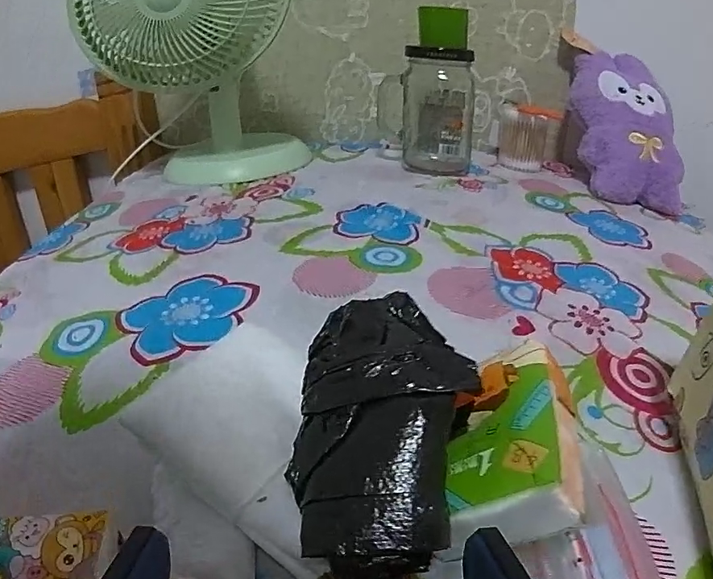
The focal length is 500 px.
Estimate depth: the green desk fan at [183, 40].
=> 0.400 metres or so.
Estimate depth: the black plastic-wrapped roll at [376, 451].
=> 0.133 metres or so.
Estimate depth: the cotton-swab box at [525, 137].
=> 0.551 metres or so.
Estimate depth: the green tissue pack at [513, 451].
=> 0.138 metres or so.
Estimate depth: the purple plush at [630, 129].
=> 0.483 metres or so.
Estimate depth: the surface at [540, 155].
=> 0.569 metres or so.
